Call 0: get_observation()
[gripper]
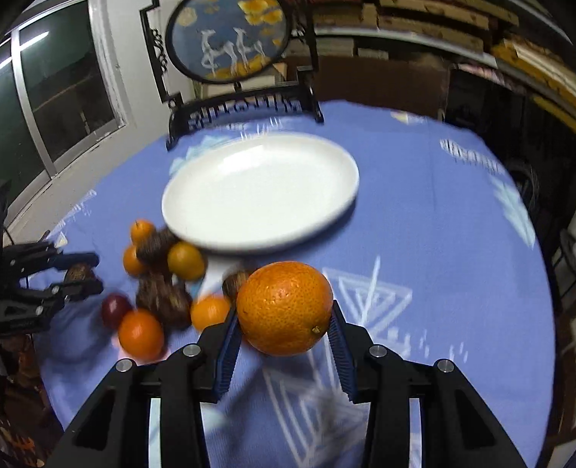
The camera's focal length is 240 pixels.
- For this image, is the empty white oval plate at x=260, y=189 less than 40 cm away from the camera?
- yes
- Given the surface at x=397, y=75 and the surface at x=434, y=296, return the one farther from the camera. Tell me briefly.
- The surface at x=397, y=75 is further away.
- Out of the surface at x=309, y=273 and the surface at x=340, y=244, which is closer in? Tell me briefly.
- The surface at x=309, y=273 is closest.
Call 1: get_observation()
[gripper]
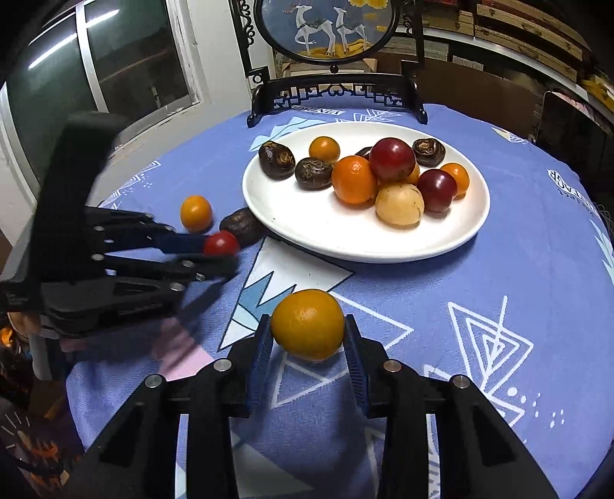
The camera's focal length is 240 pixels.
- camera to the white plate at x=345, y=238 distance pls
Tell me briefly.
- Estimated at 19.2 cm.
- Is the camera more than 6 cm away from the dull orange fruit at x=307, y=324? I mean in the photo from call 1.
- yes
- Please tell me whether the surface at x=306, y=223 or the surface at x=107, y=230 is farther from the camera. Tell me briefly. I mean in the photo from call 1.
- The farther one is the surface at x=306, y=223.
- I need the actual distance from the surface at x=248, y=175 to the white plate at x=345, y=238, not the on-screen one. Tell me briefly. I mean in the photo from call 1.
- roughly 11.9 cm
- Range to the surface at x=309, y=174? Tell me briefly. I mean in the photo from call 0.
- Somewhere near 32.6 cm.
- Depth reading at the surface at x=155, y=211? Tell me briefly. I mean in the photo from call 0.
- Somewhere near 32.1 cm.
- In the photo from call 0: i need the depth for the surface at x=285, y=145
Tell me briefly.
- Estimated at 37.2 cm.
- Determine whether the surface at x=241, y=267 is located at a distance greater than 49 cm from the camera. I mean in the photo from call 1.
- no
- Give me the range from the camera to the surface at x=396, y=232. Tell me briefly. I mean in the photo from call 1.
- 19.0 cm or so.
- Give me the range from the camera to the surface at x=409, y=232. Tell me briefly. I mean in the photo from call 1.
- That's 18.7 cm.
